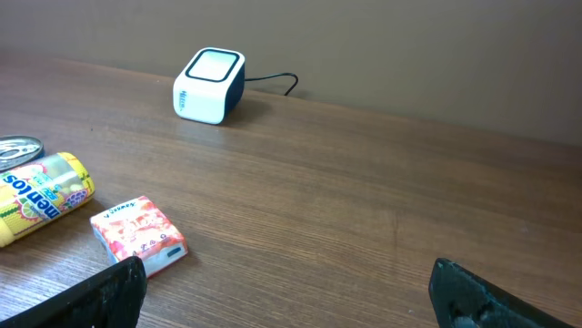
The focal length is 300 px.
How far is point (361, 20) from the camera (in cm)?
51.1
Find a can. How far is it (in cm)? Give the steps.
Location: (47, 187)
Edge pixels: (22, 166), (50, 220)
Apparent size = √((50 - 22)² + (220 - 166)²) = 61 px
Real size ≈ 5.5 cm
Distance from the camera = focal length · real size / apparent size = 300 · 5.5 / 61 = 27.0 cm
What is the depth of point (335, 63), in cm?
56.1
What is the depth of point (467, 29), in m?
0.484
